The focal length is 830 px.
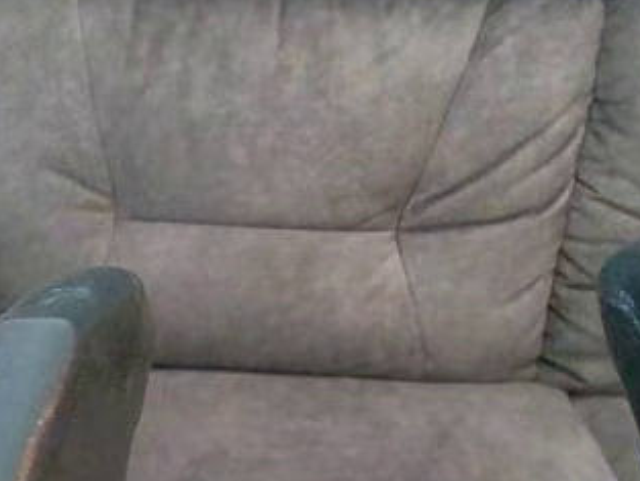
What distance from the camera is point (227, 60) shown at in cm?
61.5

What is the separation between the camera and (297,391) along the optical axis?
25.06 inches

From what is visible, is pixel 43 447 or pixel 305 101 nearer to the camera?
pixel 43 447

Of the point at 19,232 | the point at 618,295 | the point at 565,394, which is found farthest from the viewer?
the point at 565,394

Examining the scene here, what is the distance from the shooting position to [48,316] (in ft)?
0.238

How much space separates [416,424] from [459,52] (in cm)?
28.2

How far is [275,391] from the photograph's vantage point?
0.633m

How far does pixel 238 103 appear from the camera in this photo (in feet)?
2.023

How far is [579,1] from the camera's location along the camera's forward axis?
66.4 cm

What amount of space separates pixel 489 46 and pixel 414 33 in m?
0.060

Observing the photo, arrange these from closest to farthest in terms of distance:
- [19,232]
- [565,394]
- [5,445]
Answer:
1. [5,445]
2. [19,232]
3. [565,394]

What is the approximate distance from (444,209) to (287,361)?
0.173 meters

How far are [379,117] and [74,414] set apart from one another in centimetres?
58.3

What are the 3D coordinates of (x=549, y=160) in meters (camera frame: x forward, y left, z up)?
(0.672, -0.179, 0.062)

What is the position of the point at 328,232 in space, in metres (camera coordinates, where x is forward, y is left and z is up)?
(0.647, -0.005, 0.007)

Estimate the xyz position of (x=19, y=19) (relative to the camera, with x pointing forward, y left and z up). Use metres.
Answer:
(0.595, 0.221, 0.162)

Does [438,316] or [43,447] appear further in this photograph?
[438,316]

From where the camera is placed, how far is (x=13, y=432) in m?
0.059

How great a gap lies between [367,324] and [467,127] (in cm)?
17.0

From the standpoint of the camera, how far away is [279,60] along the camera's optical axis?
62.0 centimetres

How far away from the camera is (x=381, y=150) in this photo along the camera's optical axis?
63.9 cm

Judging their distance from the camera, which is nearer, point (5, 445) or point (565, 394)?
point (5, 445)

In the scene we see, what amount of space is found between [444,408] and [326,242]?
15.9 centimetres
